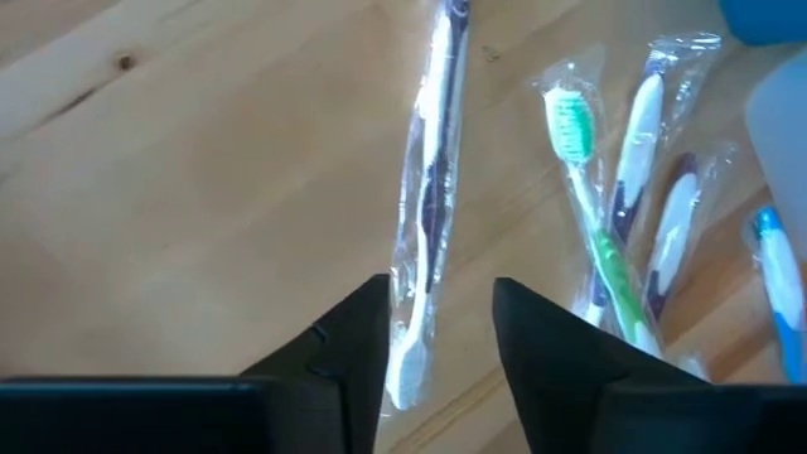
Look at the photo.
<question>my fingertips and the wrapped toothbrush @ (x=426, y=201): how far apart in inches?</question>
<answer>The gap is 3 inches.</answer>
